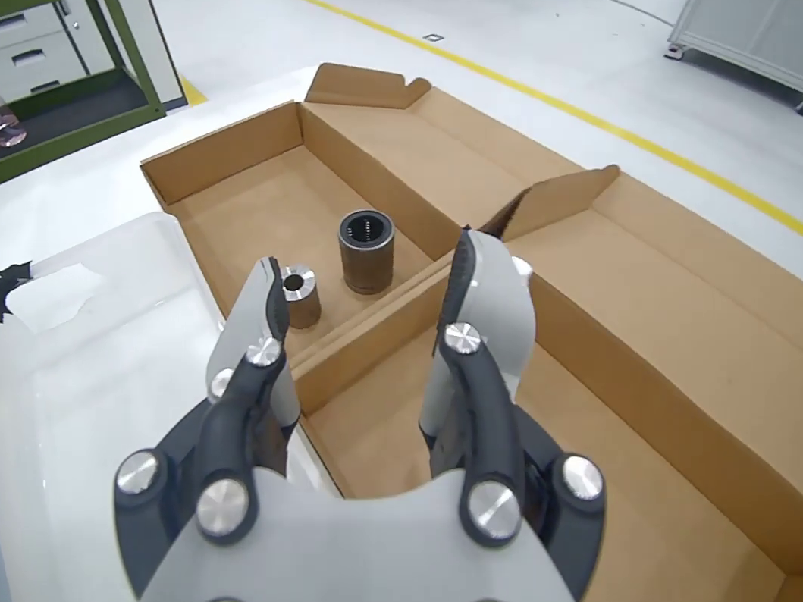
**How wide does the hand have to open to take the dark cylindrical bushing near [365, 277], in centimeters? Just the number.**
4.7

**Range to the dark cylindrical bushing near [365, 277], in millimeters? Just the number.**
351

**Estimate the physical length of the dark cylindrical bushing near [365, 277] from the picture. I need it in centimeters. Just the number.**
8.4

